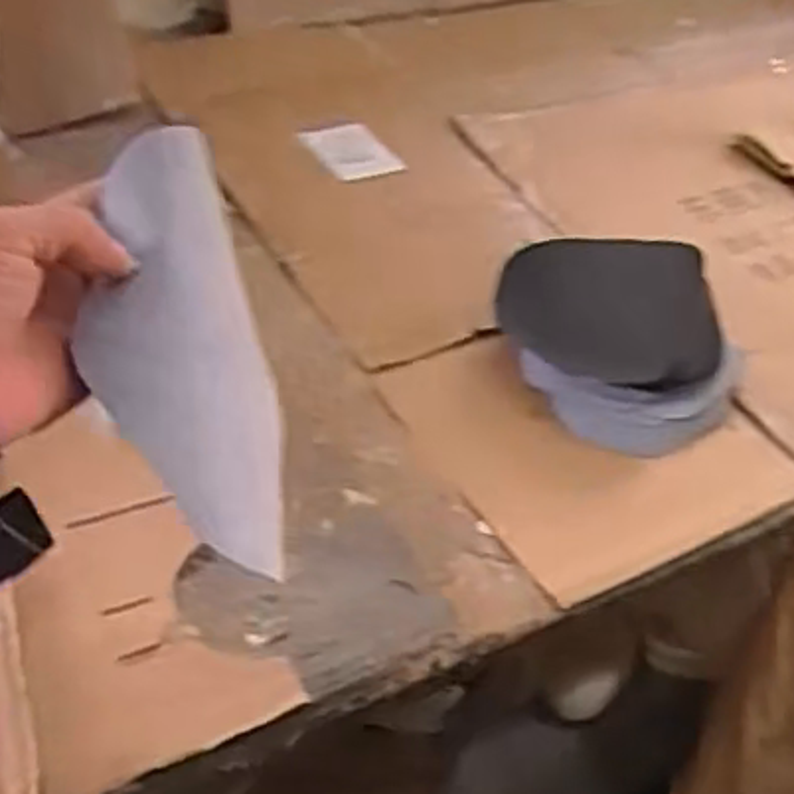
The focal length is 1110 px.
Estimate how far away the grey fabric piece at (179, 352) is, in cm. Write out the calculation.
Edge pixels: (148, 129), (279, 581)
Actual size ≈ 20.3 cm
Size in the image = √((279 - 148)² + (581 - 129)²) = 471 px
Distance = focal length · actual size / size in the image = 1110 · 20.3 / 471 = 47.8 cm
